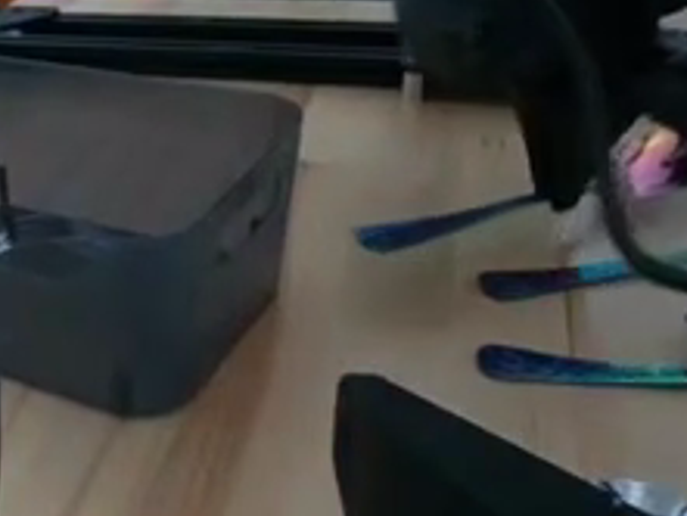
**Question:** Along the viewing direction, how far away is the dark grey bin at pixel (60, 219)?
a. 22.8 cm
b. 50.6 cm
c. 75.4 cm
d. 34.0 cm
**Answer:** b

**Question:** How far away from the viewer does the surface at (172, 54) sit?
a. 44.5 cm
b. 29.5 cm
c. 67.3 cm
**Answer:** c

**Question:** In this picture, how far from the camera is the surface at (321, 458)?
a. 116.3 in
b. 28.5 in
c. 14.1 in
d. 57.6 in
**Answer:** c

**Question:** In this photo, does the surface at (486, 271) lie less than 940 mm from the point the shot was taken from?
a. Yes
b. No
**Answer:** a

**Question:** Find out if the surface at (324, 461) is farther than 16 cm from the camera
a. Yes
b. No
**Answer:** a

